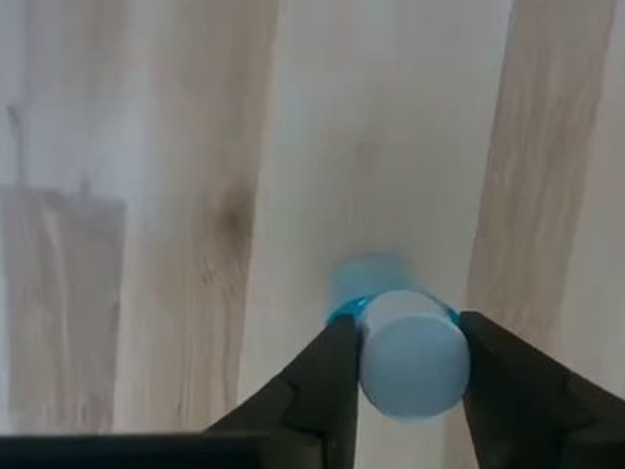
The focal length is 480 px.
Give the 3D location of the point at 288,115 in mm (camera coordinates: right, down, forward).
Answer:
(-8, -43, 176)

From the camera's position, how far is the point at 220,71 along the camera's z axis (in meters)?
0.172

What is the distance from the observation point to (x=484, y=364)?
0.266ft

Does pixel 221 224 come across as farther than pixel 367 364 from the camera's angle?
Yes

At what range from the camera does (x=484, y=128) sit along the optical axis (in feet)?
0.607

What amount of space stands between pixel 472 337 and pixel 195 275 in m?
0.116

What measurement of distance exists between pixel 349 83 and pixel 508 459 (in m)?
0.140

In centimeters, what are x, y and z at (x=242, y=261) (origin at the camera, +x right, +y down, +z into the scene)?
(-2.5, 1.0, 18.1)

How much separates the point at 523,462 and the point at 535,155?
0.152 metres

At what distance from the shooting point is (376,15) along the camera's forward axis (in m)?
0.175

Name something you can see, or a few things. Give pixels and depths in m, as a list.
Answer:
- white cap (410,368): 0.090 m

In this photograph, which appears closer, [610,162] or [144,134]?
[144,134]

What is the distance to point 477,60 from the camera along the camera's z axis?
18.1cm

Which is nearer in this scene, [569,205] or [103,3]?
[103,3]

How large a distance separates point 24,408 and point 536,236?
0.205 m

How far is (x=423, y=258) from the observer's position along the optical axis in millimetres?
189

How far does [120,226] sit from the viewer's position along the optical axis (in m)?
0.175

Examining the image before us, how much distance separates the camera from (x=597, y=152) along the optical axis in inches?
7.55
